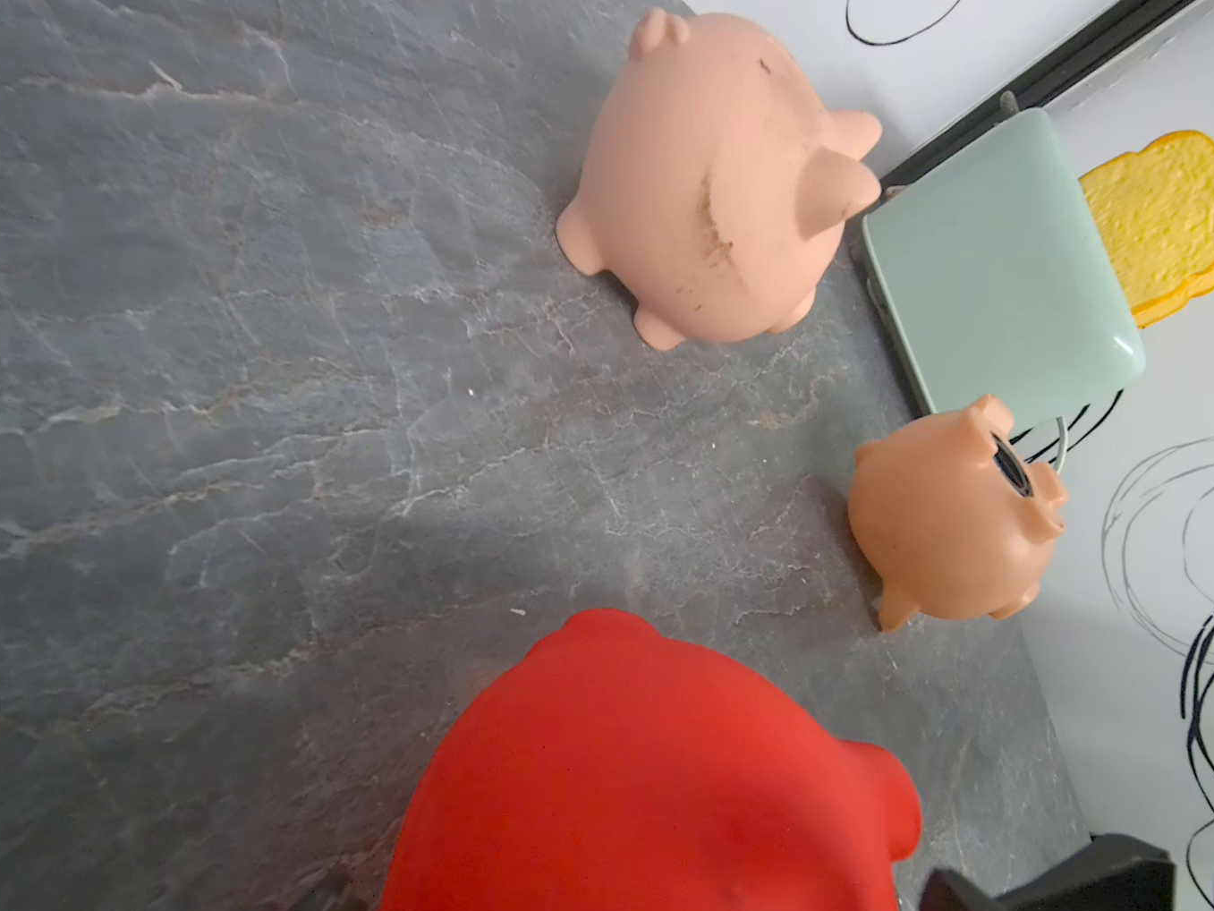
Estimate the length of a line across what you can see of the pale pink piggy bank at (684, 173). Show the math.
Physical size ≈ 10.5 cm
Edges: (597, 120), (829, 261)
Size in the image = √((829 − 597)² + (261 − 120)²) = 271 px
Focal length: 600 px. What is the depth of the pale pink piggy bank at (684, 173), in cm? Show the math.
Distance from the camera = focal length × physical size ÷ size in the image = 600 × 10.5 ÷ 271 = 23.2 cm
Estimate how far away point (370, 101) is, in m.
0.208
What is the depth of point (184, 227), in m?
0.154
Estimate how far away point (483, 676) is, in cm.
17.8
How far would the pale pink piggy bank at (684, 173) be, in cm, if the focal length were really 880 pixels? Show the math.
Distance from the camera = focal length × physical size ÷ size in the image = 880 × 10.5 ÷ 271 = 34.1 cm
